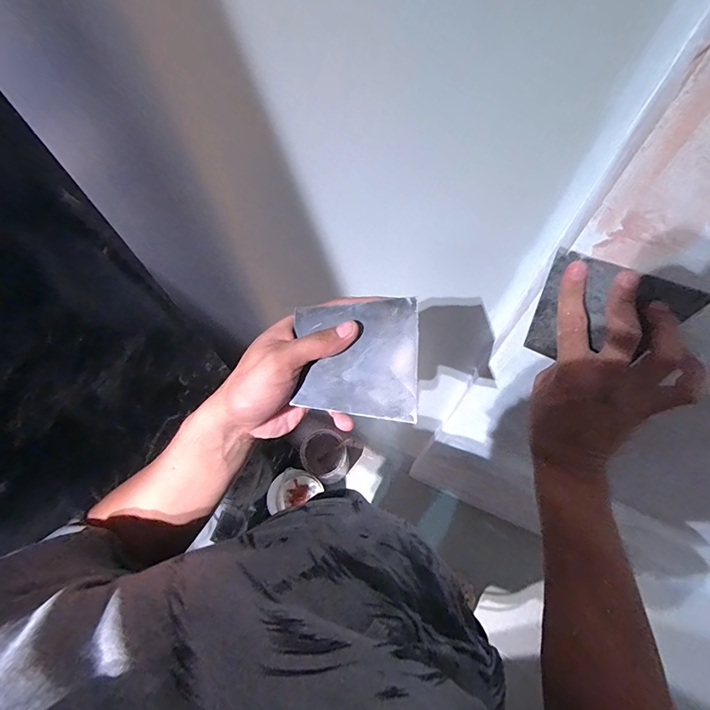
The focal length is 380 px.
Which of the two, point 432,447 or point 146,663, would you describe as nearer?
point 146,663

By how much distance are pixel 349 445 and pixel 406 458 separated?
22.8 centimetres

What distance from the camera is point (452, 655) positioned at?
0.326 metres

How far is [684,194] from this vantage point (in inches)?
9.03

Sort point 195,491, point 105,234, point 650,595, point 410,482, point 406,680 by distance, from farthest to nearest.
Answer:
point 410,482 → point 650,595 → point 105,234 → point 195,491 → point 406,680

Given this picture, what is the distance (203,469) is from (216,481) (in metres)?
0.020

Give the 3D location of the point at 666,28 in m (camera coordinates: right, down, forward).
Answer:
(0.175, -0.183, 0.212)

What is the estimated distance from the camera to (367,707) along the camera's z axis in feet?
0.684

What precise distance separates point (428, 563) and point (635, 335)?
291mm

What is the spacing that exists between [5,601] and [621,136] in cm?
49.4

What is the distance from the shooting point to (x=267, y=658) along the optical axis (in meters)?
0.230

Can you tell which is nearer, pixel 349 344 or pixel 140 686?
pixel 140 686

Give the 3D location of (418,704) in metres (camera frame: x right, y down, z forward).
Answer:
(0.036, 0.200, 0.216)

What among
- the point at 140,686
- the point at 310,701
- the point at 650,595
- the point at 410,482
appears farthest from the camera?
the point at 410,482

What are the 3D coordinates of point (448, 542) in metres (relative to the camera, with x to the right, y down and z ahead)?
(0.334, 0.671, 1.354)

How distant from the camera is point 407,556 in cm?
37.3

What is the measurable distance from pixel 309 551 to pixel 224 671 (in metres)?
0.140

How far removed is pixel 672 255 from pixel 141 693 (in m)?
0.410

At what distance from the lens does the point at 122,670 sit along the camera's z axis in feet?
0.624

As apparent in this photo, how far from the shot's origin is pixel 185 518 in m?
0.350

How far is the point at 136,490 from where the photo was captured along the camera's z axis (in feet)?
1.135

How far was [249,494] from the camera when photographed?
1132mm

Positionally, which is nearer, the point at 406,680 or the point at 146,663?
the point at 146,663
